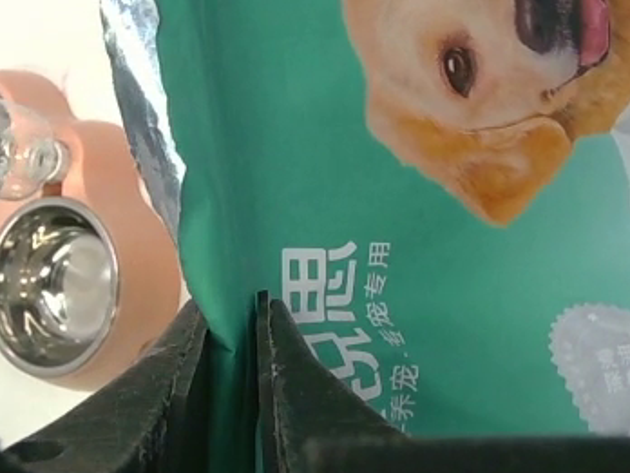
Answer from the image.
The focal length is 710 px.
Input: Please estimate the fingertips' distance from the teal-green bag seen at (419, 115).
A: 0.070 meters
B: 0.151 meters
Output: A
